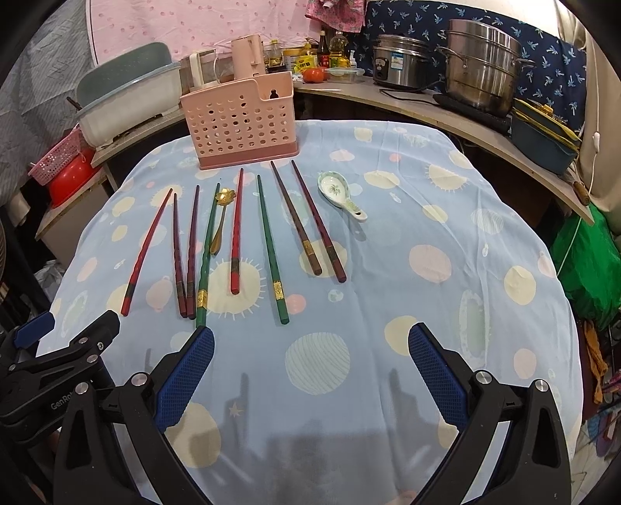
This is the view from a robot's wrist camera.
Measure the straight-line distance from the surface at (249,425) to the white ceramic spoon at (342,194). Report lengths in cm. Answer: 26.9 cm
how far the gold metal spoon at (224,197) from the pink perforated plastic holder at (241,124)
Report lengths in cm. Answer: 13.7 cm
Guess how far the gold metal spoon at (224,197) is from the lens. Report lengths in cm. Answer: 30.5 cm
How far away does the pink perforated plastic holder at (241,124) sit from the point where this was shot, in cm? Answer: 33.3 cm
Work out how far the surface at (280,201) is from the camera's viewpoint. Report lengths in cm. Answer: 30.1 cm
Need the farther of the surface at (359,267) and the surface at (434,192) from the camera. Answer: the surface at (434,192)
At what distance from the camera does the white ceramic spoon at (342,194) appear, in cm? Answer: 29.7 cm
